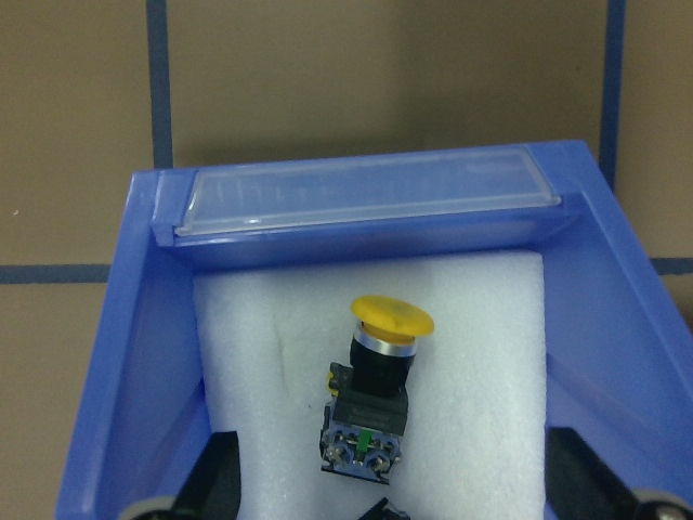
**Camera distance of point (162,249)? (Unit: cm) A rough figure will do.**
Roughly 20 centimeters.

**From where this photo was taken, how far away is point (556,203)? (Unit: cm) A rough figure will do.**
Roughly 21 centimeters.

**Which object, point (53,42) or point (586,190), has more distance to the camera?**
Point (53,42).

**What's the camera's distance to point (190,147)? (Unit: cm) A rough figure will do.**
Roughly 26 centimeters.

**In this image, is point (62,287) over 60 centimeters away from the camera? Yes or no?**
No.

**So is point (617,134) further from the camera than 20 centimeters, would you say? Yes or no?**
Yes.

**Report the point-to-point distance between point (617,134) and point (556,203). (Unit: cm) A rough figure will do.**
Roughly 10 centimeters.

